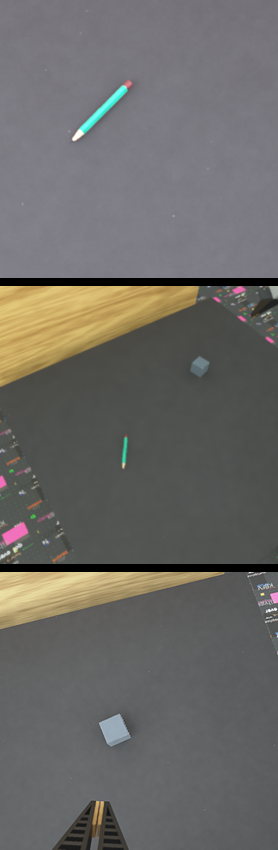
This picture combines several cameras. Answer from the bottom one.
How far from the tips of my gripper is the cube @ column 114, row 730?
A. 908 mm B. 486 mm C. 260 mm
C. 260 mm
